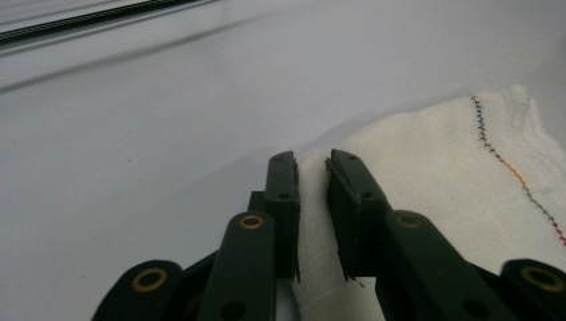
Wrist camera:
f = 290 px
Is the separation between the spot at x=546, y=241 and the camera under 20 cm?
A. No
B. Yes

B. Yes

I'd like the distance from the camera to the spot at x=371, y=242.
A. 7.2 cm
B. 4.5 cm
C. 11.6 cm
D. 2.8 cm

A. 7.2 cm

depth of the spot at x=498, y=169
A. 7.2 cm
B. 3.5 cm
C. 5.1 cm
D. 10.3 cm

D. 10.3 cm

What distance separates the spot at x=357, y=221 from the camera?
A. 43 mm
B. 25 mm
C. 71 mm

C. 71 mm

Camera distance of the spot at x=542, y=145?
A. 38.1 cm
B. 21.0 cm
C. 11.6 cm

C. 11.6 cm

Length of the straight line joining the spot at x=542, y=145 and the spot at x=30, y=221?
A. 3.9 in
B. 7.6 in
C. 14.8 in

B. 7.6 in

